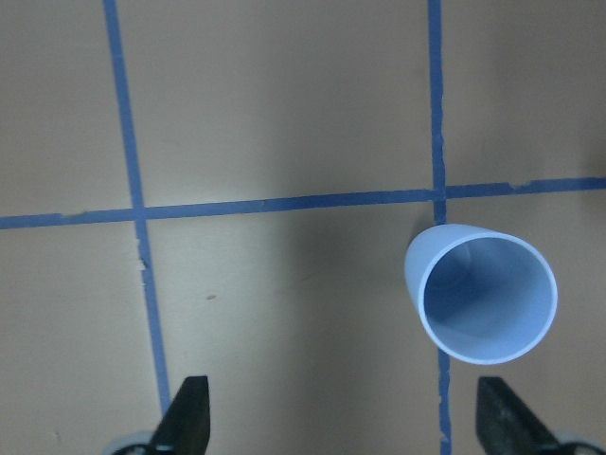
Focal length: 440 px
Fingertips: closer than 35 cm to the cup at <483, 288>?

yep

